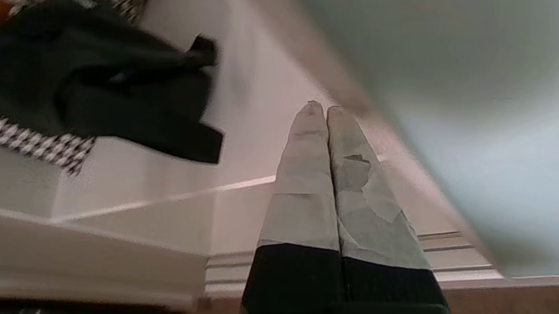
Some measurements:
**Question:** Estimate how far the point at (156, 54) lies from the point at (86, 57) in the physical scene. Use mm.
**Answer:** 91 mm

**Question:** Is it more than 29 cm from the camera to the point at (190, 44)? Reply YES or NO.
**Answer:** YES

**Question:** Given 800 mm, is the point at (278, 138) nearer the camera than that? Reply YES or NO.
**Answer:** YES

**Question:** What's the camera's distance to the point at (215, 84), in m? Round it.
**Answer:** 0.60 m

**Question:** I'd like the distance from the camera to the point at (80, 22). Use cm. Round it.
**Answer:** 53 cm

